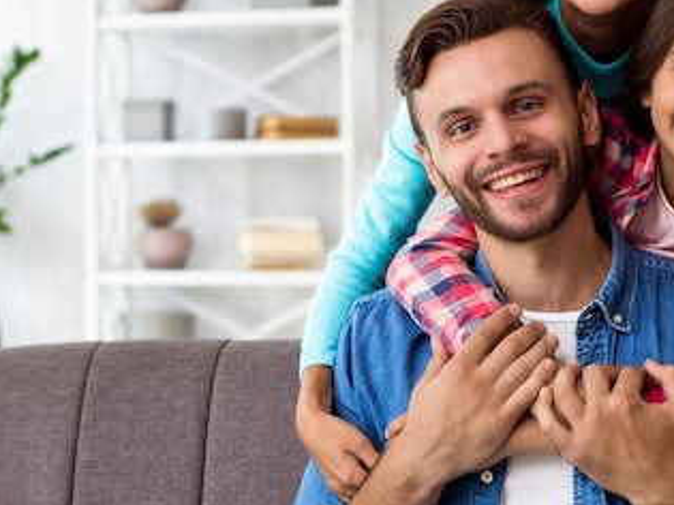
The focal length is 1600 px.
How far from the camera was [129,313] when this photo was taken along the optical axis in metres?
5.23

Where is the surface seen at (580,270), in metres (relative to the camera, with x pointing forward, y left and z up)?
(1.81, -0.28, -0.02)

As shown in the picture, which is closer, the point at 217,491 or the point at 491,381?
the point at 491,381

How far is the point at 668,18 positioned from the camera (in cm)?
183

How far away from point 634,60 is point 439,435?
1.75 feet

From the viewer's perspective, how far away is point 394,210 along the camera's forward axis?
2.03m

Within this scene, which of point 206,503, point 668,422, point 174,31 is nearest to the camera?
point 668,422

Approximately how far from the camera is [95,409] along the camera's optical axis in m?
2.06

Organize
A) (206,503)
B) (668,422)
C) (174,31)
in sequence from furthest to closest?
(174,31) → (206,503) → (668,422)

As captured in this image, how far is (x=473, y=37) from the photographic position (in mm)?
1782

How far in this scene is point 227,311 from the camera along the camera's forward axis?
5.36 meters

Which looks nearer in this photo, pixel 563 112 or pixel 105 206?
pixel 563 112

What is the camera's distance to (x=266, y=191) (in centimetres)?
534

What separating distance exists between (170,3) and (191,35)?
0.29 meters

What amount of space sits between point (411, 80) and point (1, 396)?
2.33ft

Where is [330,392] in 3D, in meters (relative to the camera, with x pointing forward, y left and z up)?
(1.86, 0.01, -0.16)

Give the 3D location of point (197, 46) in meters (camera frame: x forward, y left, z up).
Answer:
(5.34, 0.47, 0.69)

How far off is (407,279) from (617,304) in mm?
239

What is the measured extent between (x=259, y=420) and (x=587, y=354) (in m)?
0.46

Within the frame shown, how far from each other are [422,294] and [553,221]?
0.17 m

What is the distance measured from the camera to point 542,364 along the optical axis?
1659 millimetres

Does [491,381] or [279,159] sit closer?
[491,381]

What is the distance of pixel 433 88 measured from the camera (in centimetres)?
179
